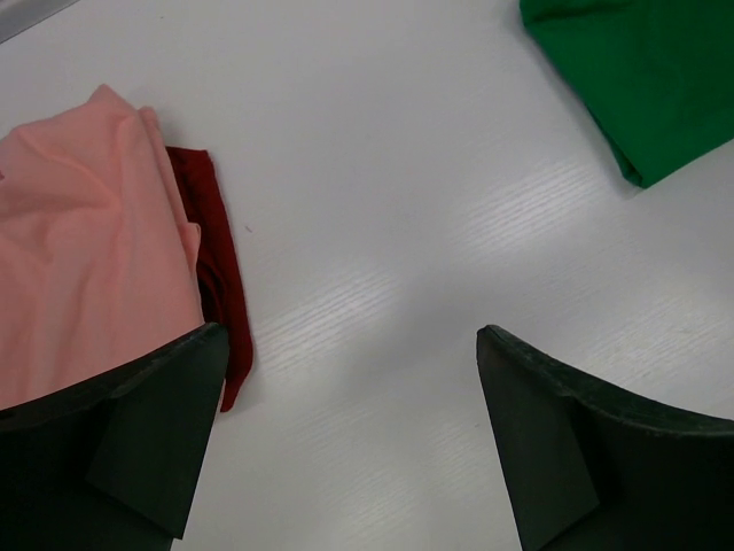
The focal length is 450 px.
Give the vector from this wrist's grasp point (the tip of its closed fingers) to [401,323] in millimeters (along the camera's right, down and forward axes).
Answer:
(30, 15, 188)

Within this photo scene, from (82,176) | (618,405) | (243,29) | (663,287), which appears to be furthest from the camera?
(243,29)

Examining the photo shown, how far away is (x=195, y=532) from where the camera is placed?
0.334 m

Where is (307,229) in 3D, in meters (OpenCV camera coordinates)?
(-0.048, -0.041, 0.347)

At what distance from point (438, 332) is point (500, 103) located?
18.3 centimetres

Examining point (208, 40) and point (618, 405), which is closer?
point (618, 405)

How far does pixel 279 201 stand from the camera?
350 millimetres

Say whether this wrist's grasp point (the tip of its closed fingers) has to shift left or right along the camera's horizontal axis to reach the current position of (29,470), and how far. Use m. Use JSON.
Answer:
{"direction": "left", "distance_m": 0.043}

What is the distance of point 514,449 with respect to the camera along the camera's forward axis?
0.379 ft

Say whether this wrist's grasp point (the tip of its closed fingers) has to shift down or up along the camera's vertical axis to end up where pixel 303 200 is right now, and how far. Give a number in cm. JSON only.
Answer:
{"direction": "up", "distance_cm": 8.0}

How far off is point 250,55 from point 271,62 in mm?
18

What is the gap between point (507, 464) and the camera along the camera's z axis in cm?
12.2

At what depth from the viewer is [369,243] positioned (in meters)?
0.343

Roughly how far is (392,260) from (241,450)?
0.602ft

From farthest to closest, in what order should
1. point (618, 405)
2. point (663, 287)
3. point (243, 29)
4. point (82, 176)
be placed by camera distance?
point (243, 29) → point (663, 287) → point (82, 176) → point (618, 405)

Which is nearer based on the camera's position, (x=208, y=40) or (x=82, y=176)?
(x=82, y=176)

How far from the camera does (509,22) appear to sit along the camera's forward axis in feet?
1.150

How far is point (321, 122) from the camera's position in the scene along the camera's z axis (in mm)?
353

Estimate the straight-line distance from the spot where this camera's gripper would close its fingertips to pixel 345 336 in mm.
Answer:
192

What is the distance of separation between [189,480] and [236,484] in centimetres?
24.4

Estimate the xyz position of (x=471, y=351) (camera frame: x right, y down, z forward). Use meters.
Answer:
(0.075, 0.052, 0.333)

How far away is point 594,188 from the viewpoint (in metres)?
0.337

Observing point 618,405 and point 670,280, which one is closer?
point 618,405

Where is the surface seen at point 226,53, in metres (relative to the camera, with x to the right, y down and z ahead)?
(-0.117, -0.185, 0.361)

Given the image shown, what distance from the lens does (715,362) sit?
32.3cm

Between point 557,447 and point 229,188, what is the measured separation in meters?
0.320

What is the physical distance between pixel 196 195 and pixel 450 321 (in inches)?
8.42
